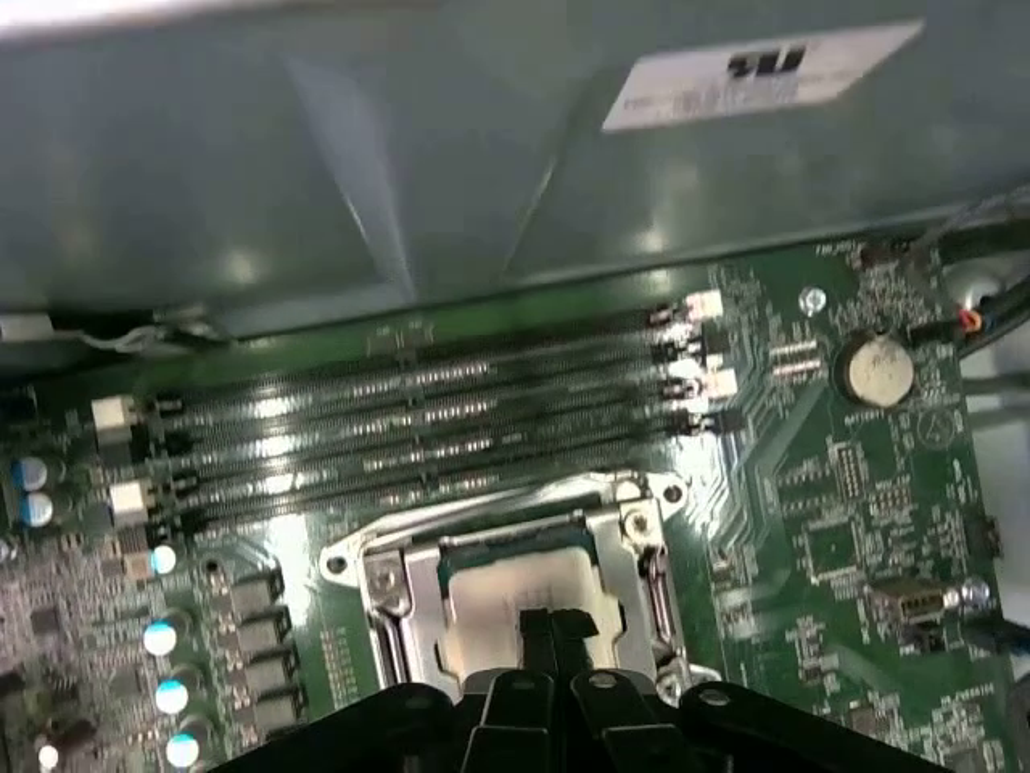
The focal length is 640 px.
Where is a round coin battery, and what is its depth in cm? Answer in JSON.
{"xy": [877, 367], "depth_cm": 18.1}
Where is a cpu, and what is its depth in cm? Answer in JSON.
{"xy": [491, 601], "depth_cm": 16.7}
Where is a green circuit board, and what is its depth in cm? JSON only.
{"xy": [837, 514], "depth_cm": 18.6}
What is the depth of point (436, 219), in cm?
10.2
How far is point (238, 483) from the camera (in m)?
0.166
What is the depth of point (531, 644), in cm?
13.9
